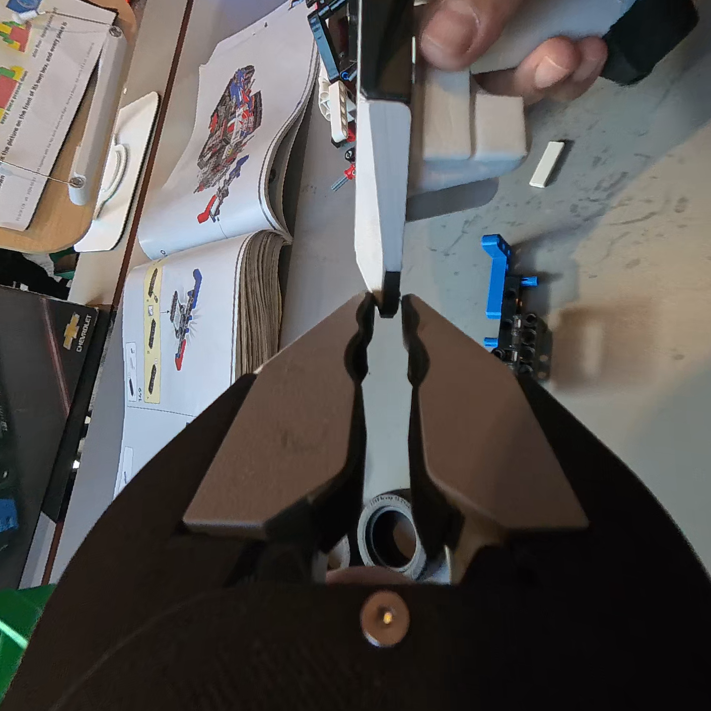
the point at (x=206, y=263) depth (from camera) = 12.5 inches
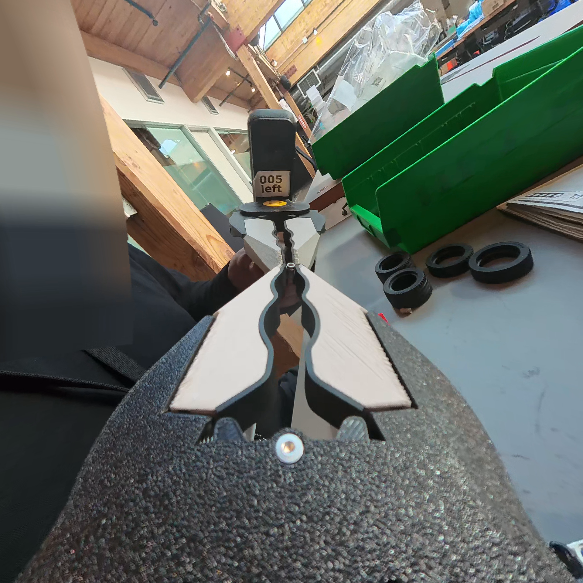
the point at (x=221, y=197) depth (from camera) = 169.6 inches
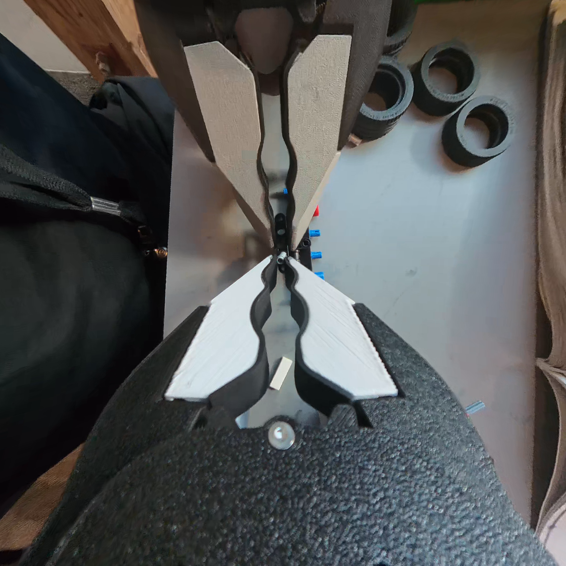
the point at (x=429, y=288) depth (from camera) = 7.1 inches
